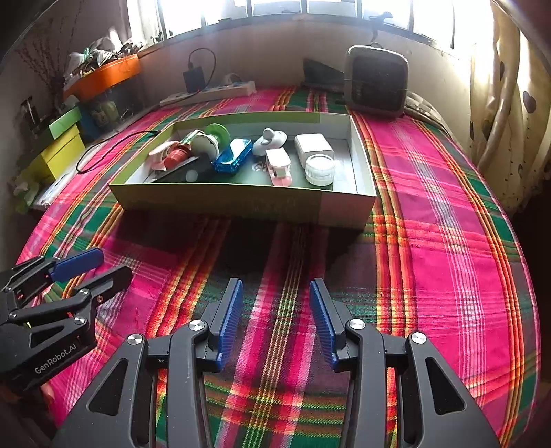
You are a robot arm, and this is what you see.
Quick one: depth of the white lidded jar at (320, 169)? 175 mm
Can you tell me which is farther away, the small grey heater at (377, 81) or the power strip at (210, 92)? the power strip
does the shallow green cardboard box at (241, 201) exceed 100 mm in distance from the camera yes
The surface at (440, 286) is it farther from camera than the white block at (314, 145)? no
Who is nearer to the camera, the surface at (353, 247) or the blue case at (232, 155)? the surface at (353, 247)
How far from the camera would you say the surface at (446, 177) is? 195 mm
Work out how far the surface at (99, 153) is from the camera's viewpoint. 333 mm
Compute the depth difference, the surface at (227, 142) minus the surface at (212, 388). 119 mm
